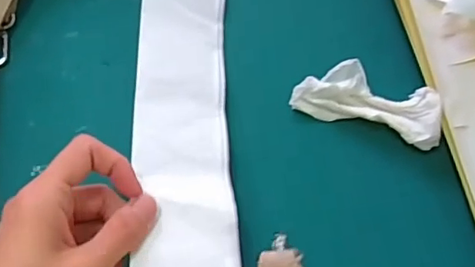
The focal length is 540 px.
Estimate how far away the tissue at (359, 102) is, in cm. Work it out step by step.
Opposite edges: (292, 90), (441, 134)
Actual span ≈ 10.3 cm
Apparent span = √((441 − 292)² + (134 − 90)²) = 155 px
Depth = focal length × actual span ÷ apparent span = 540 × 10.3 ÷ 155 = 35.9 cm
